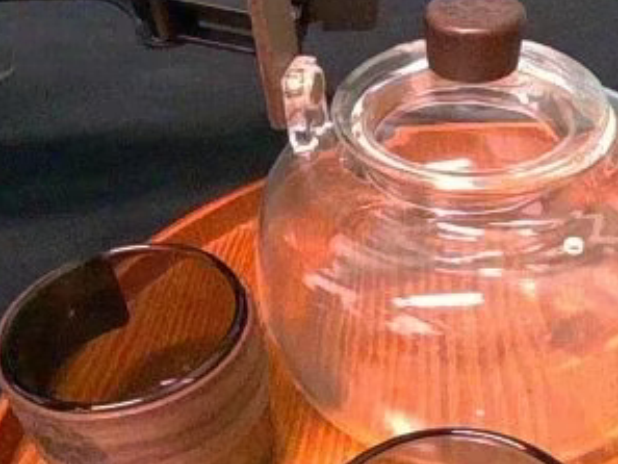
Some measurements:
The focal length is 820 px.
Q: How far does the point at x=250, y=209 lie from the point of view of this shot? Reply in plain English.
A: It's about 35.8 centimetres away.
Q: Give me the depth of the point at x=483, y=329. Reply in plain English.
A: Roughly 20.8 centimetres from the viewpoint.
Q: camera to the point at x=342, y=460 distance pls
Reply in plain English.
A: The depth is 25.1 centimetres.
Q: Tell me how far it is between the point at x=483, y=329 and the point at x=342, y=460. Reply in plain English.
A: Approximately 7.2 centimetres.
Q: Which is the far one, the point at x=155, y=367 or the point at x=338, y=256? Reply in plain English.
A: I think the point at x=155, y=367.
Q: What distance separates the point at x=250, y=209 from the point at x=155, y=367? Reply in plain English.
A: Roughly 9.9 centimetres in a straight line.
